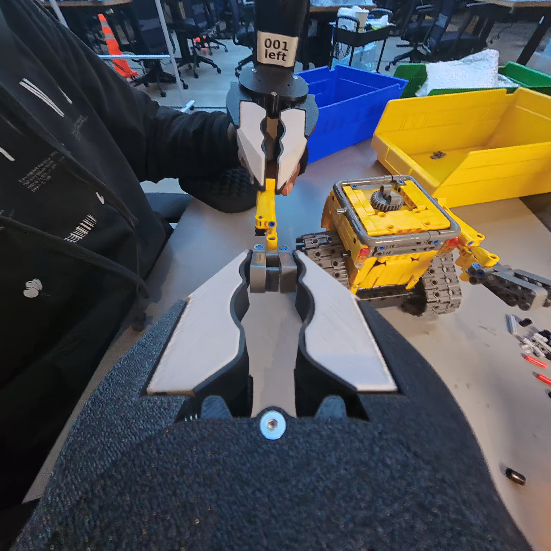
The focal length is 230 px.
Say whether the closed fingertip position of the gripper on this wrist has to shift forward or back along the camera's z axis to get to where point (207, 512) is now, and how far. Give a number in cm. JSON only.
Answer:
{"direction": "back", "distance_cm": 11.3}

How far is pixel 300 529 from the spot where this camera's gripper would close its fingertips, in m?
0.128

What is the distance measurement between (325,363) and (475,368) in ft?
0.840

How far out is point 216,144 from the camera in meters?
0.360

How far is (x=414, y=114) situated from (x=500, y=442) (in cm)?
52.1

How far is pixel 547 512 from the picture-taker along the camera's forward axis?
0.169 m

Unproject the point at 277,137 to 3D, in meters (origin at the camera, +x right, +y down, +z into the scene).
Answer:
(0.002, -0.145, 0.241)

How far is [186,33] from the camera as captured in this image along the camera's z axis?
321.9 centimetres

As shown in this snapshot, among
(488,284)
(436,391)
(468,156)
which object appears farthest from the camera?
(468,156)

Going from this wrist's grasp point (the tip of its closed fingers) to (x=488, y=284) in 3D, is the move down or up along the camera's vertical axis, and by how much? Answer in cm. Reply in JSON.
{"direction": "down", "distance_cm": 2.1}

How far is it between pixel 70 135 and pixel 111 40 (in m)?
4.278

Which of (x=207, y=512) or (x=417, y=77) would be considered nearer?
(x=207, y=512)

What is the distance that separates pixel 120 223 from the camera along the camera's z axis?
26.2cm

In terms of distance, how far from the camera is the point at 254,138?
20.5cm

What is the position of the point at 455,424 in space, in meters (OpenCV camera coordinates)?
(0.043, 0.036, 0.056)

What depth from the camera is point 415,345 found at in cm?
24.9

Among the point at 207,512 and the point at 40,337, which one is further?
the point at 40,337

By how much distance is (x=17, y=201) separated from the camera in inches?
7.46

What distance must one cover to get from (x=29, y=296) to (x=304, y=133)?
27.7 centimetres

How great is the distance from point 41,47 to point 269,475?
422 mm

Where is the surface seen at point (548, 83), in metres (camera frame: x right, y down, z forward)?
(0.588, -0.414, 0.498)

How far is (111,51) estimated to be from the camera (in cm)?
298.1

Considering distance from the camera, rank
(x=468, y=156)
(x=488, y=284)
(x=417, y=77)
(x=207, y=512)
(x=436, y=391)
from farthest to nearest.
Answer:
(x=417, y=77)
(x=468, y=156)
(x=488, y=284)
(x=436, y=391)
(x=207, y=512)

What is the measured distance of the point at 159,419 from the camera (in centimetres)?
5.6

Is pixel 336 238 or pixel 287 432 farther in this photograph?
pixel 336 238

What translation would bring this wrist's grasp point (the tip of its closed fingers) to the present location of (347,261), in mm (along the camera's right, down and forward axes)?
(75, 0, 86)

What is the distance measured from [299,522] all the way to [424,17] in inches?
197.10
